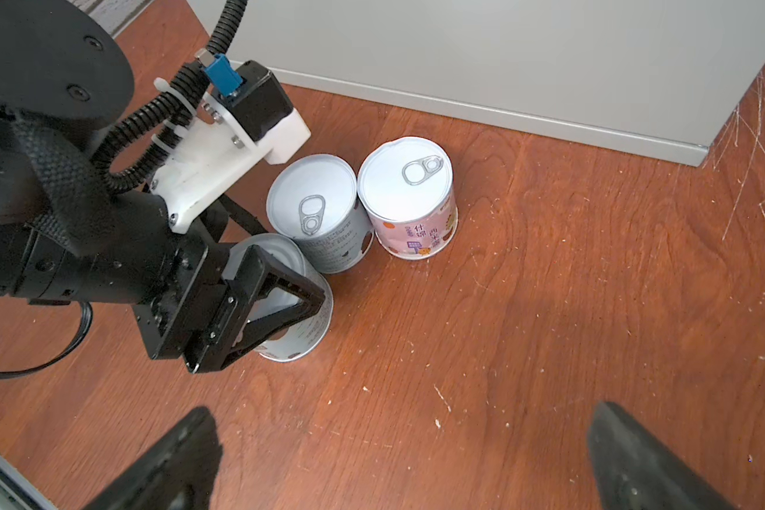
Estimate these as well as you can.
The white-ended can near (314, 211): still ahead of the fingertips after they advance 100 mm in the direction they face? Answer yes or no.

Yes.

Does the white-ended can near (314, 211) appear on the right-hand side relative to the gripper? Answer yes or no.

No.

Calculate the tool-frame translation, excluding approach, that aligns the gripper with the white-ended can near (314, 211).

Left: 65 mm; down: 56 mm.

